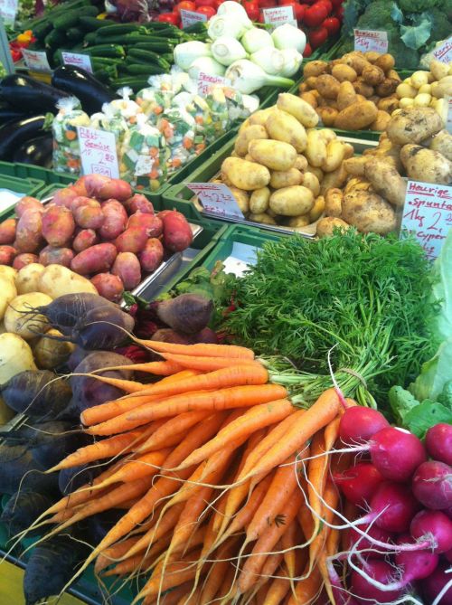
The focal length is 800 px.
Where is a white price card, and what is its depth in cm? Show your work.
Pixel: (217, 199)
Edge pixels: (190, 183), (244, 217)
Size in the image = sqrt((244 - 190)^2 + (217 - 183)^2) = 64 px
Actual size: about 10.3 cm
Depth = focal length * actual size / size in the image = 800 * 10.3 / 64 = 128.8 cm
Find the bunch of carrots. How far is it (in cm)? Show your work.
Pixel: (211, 482)
Edge pixels: (83, 411), (335, 550)
Size in the image = sqrt((335 - 83)^2 + (550 - 411)^2) = 288 px
Actual size: about 29.8 cm
Depth = focal length * actual size / size in the image = 800 * 29.8 / 288 = 82.8 cm
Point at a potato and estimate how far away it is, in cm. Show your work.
Pixel: (62, 282)
Edge pixels: (39, 278), (97, 290)
Size in the image = sqrt((97 - 39)^2 + (290 - 278)^2) = 59 px
Actual size: about 7.7 cm
Depth = focal length * actual size / size in the image = 800 * 7.7 / 59 = 104.4 cm
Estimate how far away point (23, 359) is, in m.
0.950
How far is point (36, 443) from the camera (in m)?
0.852
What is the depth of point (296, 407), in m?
0.862
